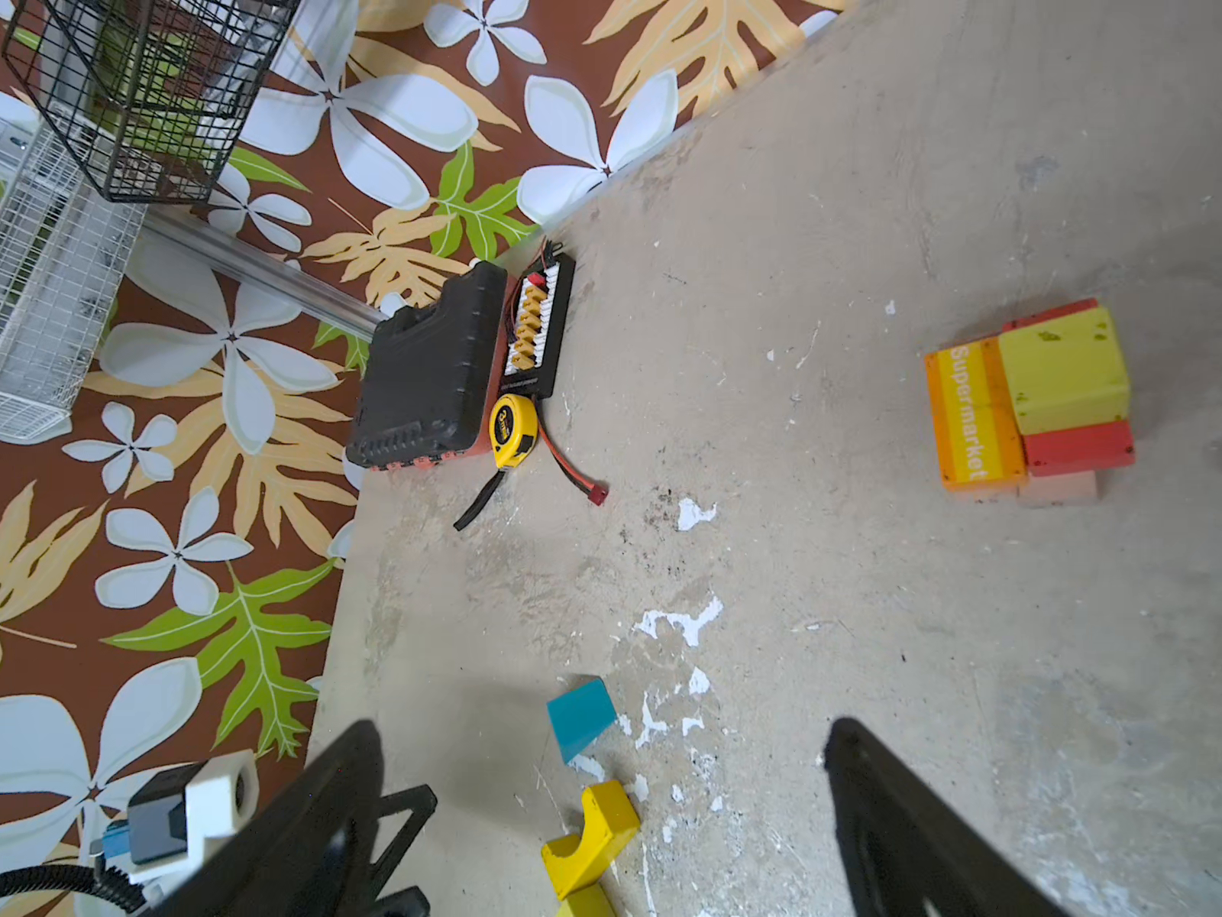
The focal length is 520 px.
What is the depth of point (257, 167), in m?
0.583
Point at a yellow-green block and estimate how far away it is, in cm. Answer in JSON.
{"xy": [1062, 354], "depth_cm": 17.4}
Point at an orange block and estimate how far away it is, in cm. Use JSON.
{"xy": [981, 447], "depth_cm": 20.9}
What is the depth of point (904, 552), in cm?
25.7
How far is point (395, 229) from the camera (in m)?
0.659
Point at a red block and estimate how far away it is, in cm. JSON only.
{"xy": [1098, 447], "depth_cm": 18.4}
